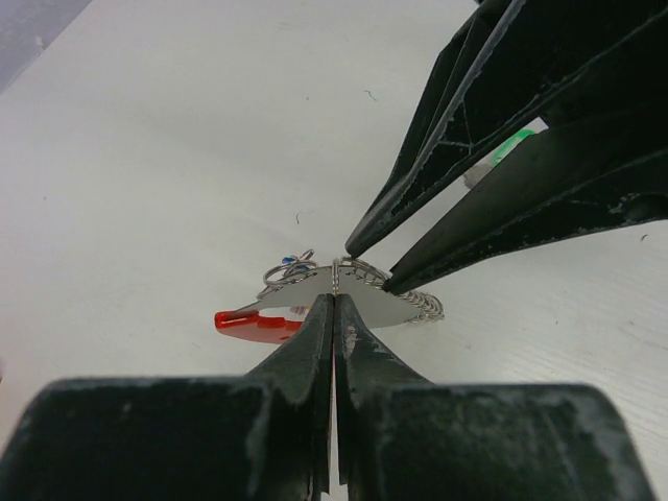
Estimate the camera's range to pixel <638, 435>. Report lengths in inches. Answer: 9.1
Estimate the camera's range to pixel <367, 121>. Report lengths in inches. Answer: 13.9
Estimate the camera's range to pixel <442, 184>. Report lengths in inches. Answer: 4.2
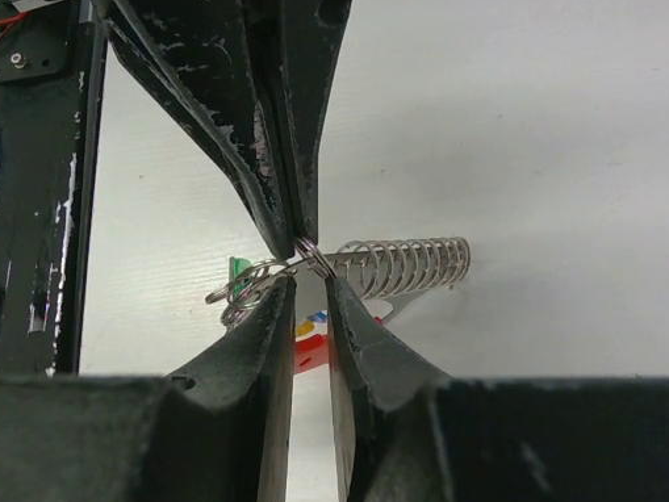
Estimate the camera's range to pixel <661, 358>. Report lengths in inches. Answer: 10.4
Estimate the camera's range to pixel <597, 29>. Report lengths in inches. Answer: 12.9
Estimate the camera's range to pixel <237, 137>. Report lengths in inches. Answer: 4.2
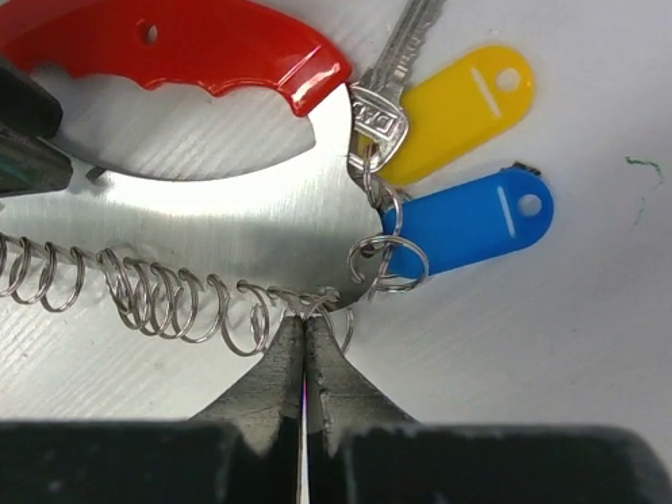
Estimate the camera's range to pixel <486, 464>. Report lengths in inches. Answer: 1.3
Estimate the camera's range to pixel <248, 177>. Report lengths in inches. Answer: 6.2
Estimate the camera's range to pixel <16, 358>. Report lengths in inches. Answer: 7.5
